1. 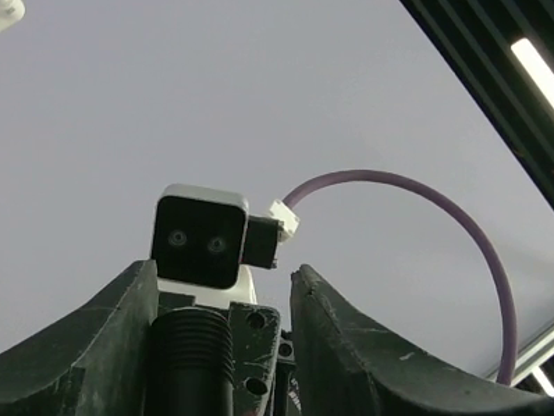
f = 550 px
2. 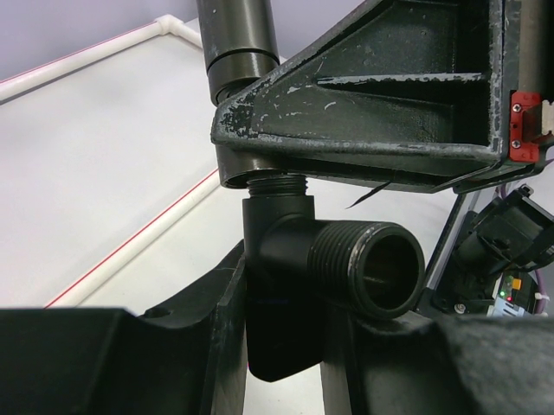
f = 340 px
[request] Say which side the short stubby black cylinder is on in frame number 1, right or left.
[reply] left
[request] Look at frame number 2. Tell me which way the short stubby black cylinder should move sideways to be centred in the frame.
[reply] left
